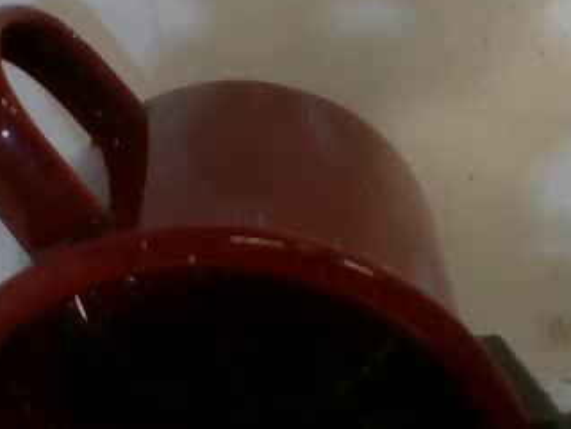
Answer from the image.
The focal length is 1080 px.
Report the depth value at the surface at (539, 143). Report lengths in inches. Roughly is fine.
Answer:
Maybe 10 in.
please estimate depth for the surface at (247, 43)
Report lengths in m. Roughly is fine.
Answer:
That's 0.25 m.
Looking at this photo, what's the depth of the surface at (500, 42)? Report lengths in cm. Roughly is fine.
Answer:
It's roughly 24 cm from the lens.
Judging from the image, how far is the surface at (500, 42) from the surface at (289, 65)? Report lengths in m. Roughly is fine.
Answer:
Just about 0.05 m.
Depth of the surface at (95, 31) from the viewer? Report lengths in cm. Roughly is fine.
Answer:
About 25 cm.
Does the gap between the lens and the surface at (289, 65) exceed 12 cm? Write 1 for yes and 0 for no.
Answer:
1
